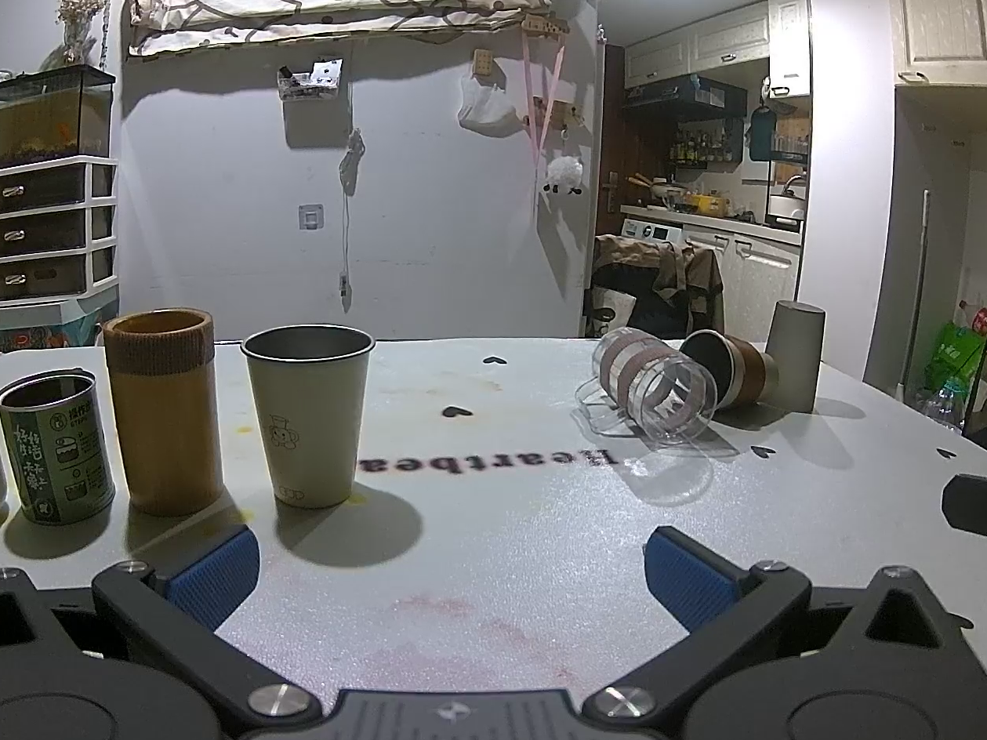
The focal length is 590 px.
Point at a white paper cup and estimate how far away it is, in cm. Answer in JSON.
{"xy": [306, 371], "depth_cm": 31.0}
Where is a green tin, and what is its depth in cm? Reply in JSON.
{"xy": [50, 415], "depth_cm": 27.8}
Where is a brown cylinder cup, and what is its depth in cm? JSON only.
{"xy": [159, 354], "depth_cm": 29.3}
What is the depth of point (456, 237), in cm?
126.0
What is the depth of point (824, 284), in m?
1.71
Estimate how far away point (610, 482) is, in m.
0.40
